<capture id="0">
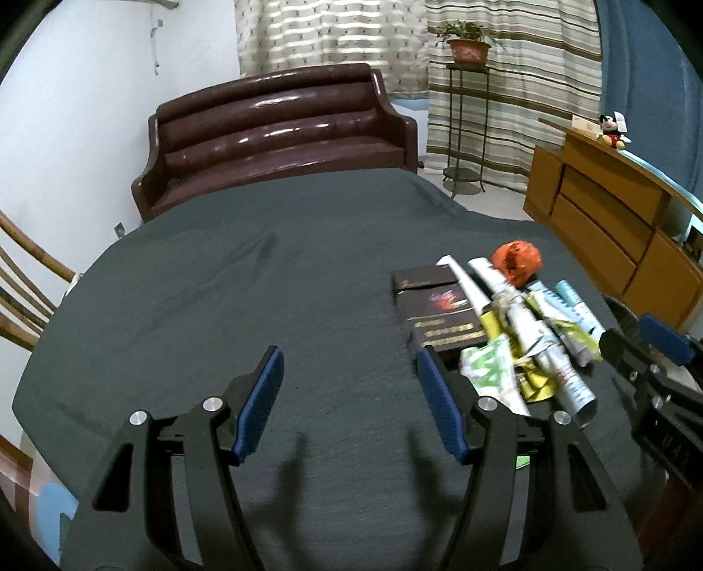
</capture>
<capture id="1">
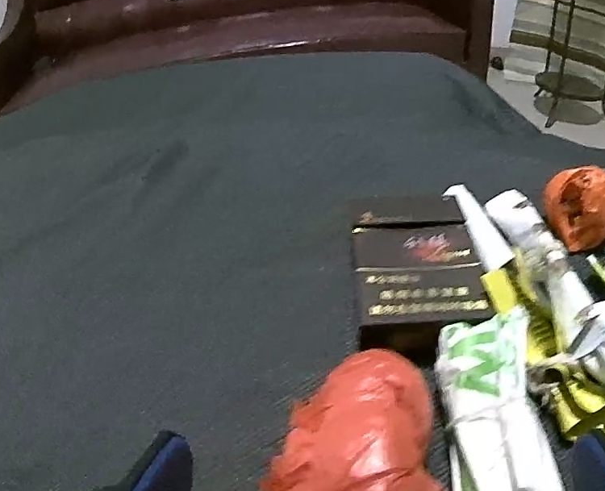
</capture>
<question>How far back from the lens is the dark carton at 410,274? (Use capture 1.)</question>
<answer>about 0.18m</answer>
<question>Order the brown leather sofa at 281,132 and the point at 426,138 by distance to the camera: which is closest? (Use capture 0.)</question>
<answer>the brown leather sofa at 281,132</answer>
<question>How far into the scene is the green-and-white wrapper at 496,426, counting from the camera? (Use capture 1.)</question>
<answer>about 0.12m</answer>
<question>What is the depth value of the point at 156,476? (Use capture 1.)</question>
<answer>about 0.09m</answer>
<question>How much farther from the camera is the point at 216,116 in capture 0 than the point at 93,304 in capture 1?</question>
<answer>1.34m</answer>
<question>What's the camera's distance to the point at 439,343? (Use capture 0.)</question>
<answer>about 0.18m</answer>
